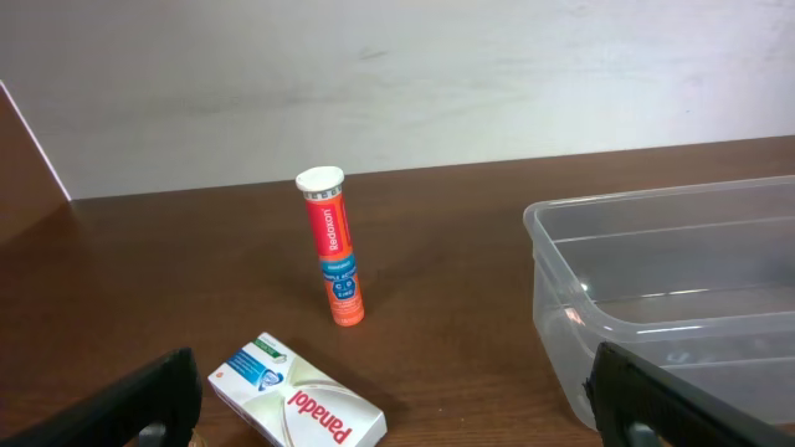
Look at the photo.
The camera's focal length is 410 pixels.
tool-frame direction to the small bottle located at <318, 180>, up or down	Down.
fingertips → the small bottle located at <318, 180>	0.202 m.
